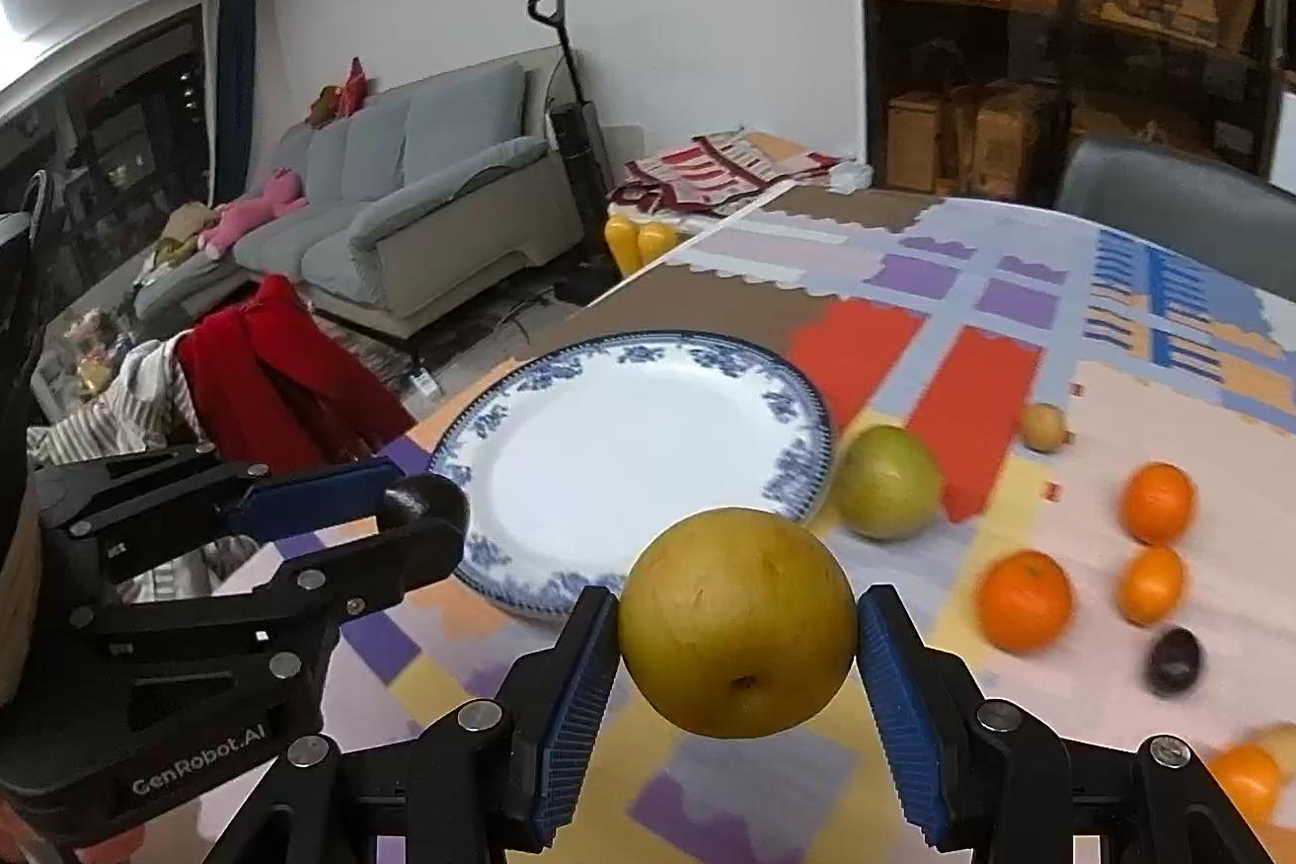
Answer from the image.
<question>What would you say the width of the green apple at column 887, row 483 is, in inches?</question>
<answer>2 in</answer>
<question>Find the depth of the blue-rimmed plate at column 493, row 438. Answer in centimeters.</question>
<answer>33 cm</answer>
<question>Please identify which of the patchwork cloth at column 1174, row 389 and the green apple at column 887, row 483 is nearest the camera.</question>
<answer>The green apple</answer>
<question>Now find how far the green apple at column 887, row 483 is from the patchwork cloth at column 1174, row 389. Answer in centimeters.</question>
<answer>25 cm</answer>
